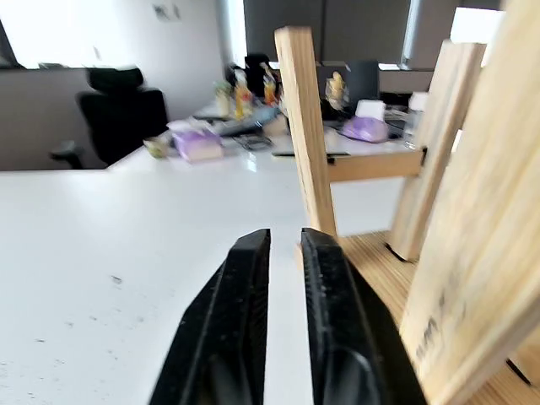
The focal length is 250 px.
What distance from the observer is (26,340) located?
0.744 feet

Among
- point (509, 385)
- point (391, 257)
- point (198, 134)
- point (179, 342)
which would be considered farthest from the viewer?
point (198, 134)

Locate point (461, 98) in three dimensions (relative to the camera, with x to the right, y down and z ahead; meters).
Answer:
(0.164, -0.108, 0.229)

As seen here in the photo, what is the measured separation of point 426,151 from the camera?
26.0 cm

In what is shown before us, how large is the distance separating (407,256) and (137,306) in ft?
0.960

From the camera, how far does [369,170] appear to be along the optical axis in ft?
0.833

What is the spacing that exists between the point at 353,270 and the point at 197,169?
0.619 meters

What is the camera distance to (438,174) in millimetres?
256

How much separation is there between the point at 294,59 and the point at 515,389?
0.921 feet

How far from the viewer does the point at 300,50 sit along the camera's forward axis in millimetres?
190

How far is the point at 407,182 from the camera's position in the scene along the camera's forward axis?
0.920ft

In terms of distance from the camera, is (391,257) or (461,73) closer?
(461,73)

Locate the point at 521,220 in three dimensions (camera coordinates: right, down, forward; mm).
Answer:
(81, 1, 85)

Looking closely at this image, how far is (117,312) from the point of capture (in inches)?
10.05

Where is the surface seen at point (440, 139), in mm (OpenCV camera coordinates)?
(155, -76, 246)

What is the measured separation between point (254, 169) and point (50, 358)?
0.498m

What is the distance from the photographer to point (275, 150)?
2.496ft

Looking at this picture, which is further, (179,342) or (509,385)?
(509,385)

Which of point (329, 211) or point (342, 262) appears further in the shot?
point (329, 211)

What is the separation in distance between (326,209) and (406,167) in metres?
0.092

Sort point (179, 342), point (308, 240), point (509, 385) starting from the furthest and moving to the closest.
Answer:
1. point (509, 385)
2. point (308, 240)
3. point (179, 342)

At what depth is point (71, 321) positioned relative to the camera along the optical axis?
24.6cm

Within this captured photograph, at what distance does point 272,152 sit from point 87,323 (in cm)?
61.1
